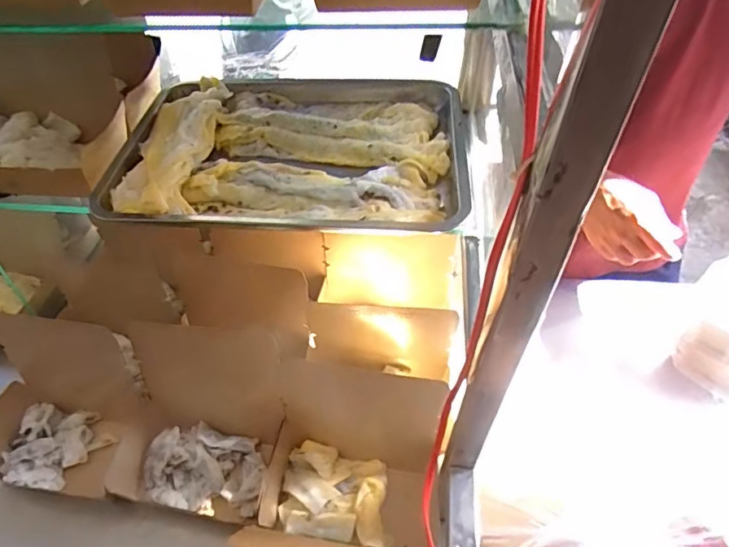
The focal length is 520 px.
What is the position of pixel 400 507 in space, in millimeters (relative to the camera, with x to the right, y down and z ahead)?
(40, 272, 604)

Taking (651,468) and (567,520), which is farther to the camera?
(651,468)

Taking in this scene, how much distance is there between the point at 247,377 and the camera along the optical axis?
63.4 centimetres

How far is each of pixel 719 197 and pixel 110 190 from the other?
8.352ft

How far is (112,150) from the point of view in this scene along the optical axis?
1.844 ft

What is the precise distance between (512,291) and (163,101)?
20.30 inches

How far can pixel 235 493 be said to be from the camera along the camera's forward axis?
1.936 feet

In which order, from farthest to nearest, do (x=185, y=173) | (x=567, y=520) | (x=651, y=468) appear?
(x=651, y=468) → (x=567, y=520) → (x=185, y=173)

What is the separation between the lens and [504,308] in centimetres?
32.4

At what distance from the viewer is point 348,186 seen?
1.696 feet

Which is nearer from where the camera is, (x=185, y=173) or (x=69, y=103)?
(x=185, y=173)

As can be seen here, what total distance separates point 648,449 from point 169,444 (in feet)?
2.028

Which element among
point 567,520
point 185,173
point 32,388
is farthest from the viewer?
point 32,388

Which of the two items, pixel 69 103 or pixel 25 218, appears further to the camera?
pixel 25 218

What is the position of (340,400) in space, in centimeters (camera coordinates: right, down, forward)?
(-3.3, 16.3, 66.5)

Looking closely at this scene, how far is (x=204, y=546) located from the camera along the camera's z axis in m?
0.568

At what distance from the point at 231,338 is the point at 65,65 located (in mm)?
389

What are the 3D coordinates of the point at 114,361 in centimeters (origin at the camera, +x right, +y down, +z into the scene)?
(-30.5, 10.7, 59.6)

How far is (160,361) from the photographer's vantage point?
58.7 cm

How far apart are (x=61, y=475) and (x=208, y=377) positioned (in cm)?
21.8

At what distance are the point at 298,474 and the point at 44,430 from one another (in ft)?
1.100

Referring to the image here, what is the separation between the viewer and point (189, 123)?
1.928 ft

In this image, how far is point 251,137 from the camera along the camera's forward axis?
2.001 ft
